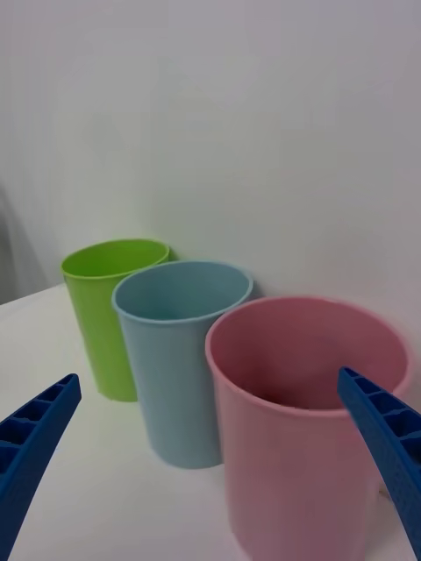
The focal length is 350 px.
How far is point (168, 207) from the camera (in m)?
0.520
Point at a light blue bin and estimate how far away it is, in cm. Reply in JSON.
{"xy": [180, 394], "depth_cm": 37.9}
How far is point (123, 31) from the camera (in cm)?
46.3
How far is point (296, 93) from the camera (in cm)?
31.4
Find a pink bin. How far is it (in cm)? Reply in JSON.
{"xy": [293, 468], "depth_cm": 25.5}
